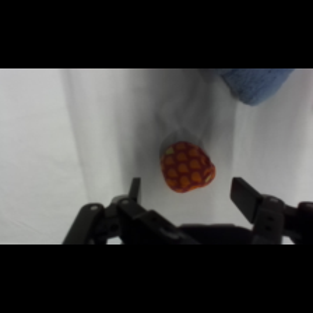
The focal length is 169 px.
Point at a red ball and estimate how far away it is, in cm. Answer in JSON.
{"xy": [186, 166], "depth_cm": 20.0}
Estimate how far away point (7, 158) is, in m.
0.248
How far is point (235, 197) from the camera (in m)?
0.143
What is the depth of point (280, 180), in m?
0.240
